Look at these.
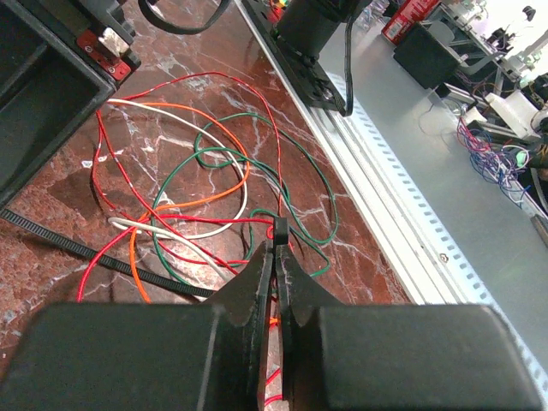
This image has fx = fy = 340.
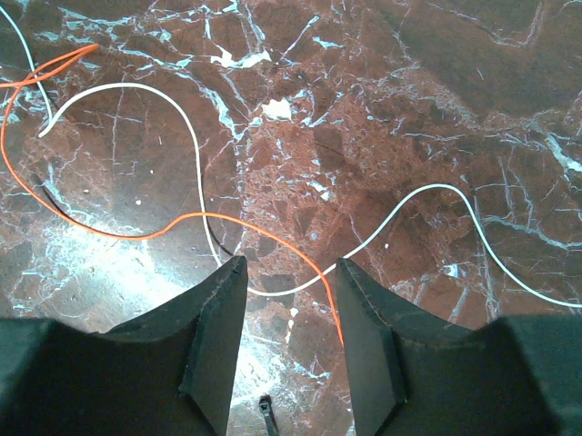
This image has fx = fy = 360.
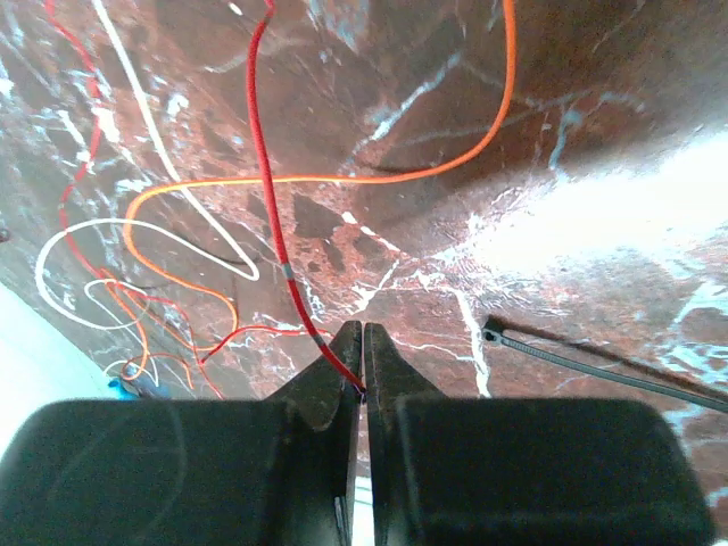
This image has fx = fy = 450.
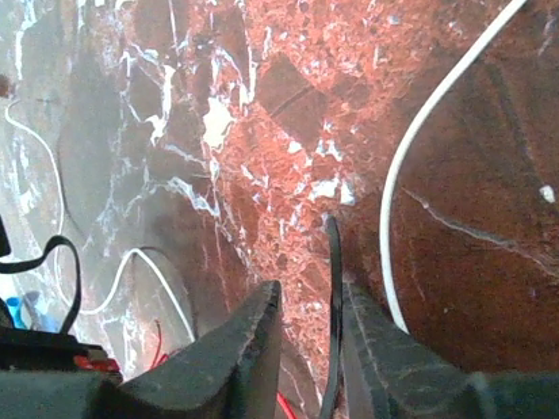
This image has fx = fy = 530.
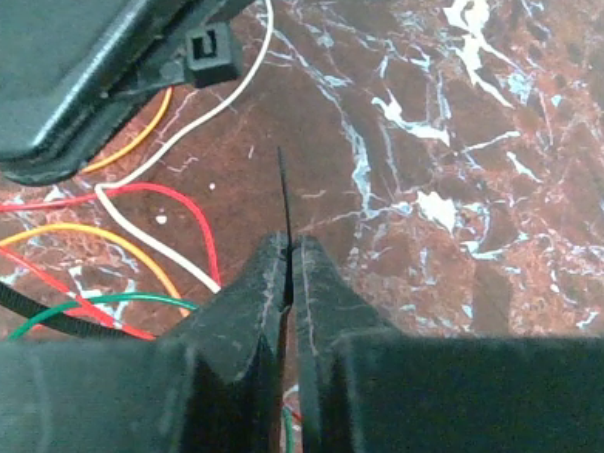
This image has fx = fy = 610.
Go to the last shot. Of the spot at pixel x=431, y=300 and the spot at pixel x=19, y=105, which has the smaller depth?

The spot at pixel x=19, y=105, I think.

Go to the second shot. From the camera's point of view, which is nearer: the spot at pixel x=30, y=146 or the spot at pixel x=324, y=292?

The spot at pixel x=324, y=292 is nearer.

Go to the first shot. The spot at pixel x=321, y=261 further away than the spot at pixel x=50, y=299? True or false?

true

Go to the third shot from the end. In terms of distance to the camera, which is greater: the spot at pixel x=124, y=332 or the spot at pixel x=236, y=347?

The more distant is the spot at pixel x=124, y=332.

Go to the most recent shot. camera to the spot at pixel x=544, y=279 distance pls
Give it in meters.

The depth is 0.281 m.

